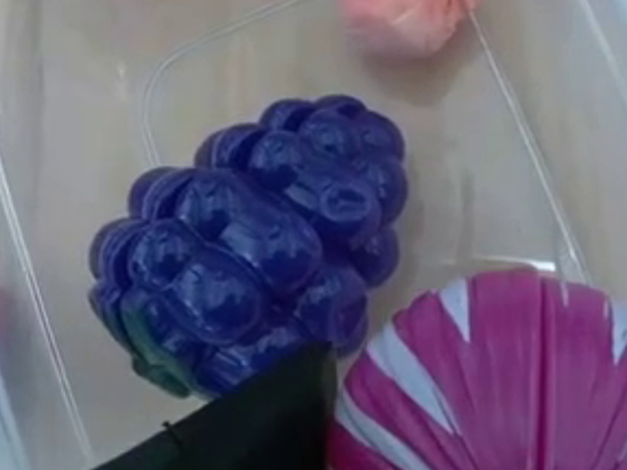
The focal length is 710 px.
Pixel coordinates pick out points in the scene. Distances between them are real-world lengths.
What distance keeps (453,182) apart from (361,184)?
36 mm

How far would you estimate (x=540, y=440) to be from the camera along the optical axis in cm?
7.6

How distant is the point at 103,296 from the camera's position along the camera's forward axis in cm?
12.3

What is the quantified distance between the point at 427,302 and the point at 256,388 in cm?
2.3

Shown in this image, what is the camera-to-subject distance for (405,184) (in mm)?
134

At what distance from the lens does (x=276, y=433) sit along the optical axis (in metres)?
0.081

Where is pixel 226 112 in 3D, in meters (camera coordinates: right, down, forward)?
(-0.019, -0.028, 0.168)

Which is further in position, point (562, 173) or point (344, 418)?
point (562, 173)

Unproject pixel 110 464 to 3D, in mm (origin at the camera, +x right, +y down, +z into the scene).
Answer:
(-19, 22, 71)

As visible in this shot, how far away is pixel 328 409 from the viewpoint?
0.102 m

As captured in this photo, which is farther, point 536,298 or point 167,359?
point 167,359

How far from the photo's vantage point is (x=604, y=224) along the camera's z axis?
14.4 centimetres

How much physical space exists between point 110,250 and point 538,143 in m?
0.089

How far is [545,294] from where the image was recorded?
0.279ft

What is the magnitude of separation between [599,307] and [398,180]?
0.056 meters

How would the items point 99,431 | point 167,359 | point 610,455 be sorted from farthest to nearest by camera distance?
point 99,431, point 167,359, point 610,455

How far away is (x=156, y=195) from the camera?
12.3 centimetres

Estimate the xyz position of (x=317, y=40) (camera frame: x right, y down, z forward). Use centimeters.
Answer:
(0.2, -4.4, 16.5)

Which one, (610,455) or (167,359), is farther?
(167,359)

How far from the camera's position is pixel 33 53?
182 mm

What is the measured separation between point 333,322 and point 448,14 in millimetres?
65

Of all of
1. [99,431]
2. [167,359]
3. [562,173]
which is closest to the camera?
[167,359]

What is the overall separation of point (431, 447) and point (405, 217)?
8.2 cm
